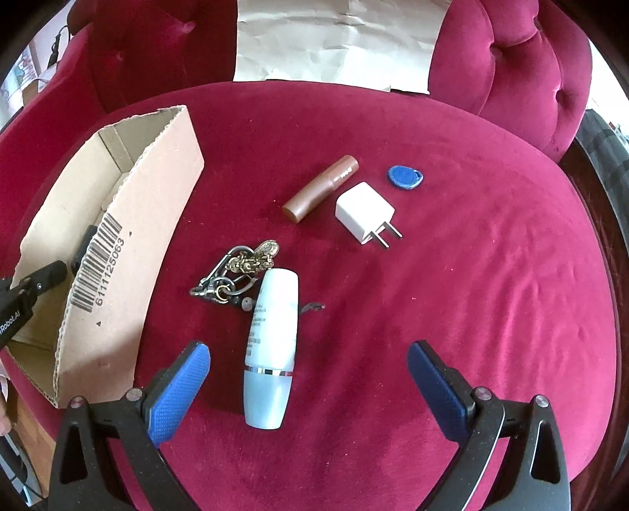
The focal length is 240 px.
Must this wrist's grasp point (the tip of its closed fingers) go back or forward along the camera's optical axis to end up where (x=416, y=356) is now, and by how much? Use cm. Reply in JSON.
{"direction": "back", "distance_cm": 3.1}

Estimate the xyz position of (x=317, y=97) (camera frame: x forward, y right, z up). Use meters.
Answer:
(0.250, 0.008, 0.224)

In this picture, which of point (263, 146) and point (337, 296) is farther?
point (263, 146)

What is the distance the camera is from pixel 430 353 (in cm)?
9.2

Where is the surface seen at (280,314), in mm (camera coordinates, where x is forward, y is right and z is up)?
(124, -16, -22)

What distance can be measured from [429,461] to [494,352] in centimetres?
9.2

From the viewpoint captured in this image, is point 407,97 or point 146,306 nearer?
point 146,306

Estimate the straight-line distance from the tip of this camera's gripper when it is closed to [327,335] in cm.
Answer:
1.6

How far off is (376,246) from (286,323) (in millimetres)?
86

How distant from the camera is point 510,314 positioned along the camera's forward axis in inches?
5.75

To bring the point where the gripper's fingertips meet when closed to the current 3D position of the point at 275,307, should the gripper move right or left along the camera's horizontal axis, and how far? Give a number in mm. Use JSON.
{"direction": "left", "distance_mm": 20}

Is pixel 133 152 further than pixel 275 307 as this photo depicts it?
Yes

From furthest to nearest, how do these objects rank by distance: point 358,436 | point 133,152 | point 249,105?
point 249,105, point 133,152, point 358,436

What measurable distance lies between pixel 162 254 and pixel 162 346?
0.07m

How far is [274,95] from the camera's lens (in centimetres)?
25.4

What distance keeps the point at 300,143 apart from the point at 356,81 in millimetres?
189

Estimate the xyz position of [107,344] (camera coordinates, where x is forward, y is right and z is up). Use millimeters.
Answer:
(99, -117, -42)

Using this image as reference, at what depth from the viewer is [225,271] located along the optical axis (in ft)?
0.50

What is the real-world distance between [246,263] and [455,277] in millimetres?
148

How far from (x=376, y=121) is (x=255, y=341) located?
0.837 feet

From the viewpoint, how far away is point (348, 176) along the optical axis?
179 mm

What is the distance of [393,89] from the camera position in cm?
27.2

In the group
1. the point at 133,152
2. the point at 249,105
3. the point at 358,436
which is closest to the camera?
the point at 358,436

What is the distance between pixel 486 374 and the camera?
0.13 m

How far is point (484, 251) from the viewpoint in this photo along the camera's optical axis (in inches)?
6.53

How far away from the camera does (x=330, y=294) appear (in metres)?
0.15

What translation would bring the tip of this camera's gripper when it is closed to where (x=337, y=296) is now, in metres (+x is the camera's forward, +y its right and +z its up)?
(0.023, 0.016, 0.021)
